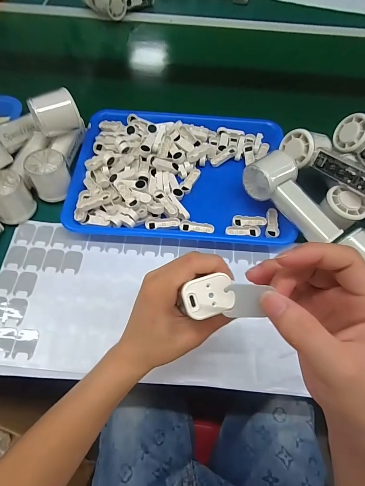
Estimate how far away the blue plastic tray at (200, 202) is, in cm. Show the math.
Endpoints: (61, 213), (297, 230)
True span: about 38.2 cm
Span in the image = sqrt((297 - 61)^2 + (230 - 213)^2) = 237 px
Focal length: about 280 px
Distance = focal length * true span / span in the image = 280 * 38.2 / 237 = 45.1 cm
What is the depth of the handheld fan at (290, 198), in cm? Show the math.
Endpoints: (268, 154), (330, 242)
True span: about 15.3 cm
Span in the image = sqrt((330 - 268)^2 + (242 - 154)^2) = 108 px
Distance = focal length * true span / span in the image = 280 * 15.3 / 108 = 39.7 cm
